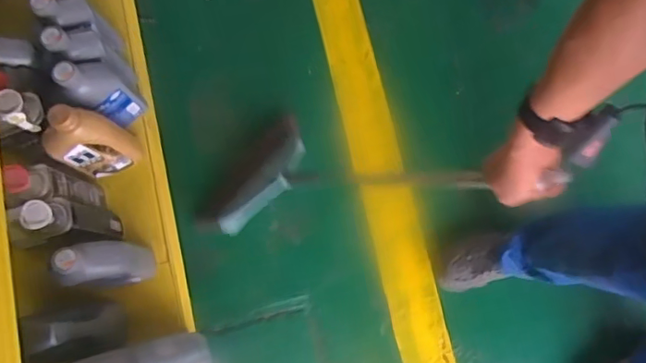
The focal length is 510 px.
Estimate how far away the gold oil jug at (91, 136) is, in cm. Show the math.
Edge pixels: (46, 114), (141, 159)
Real span ≈ 18.7 cm
Span in the image = √((141 − 46)² + (159 − 114)²) = 105 px
Distance = focal length × real span / span in the image = 510 × 18.7 / 105 = 90.8 cm
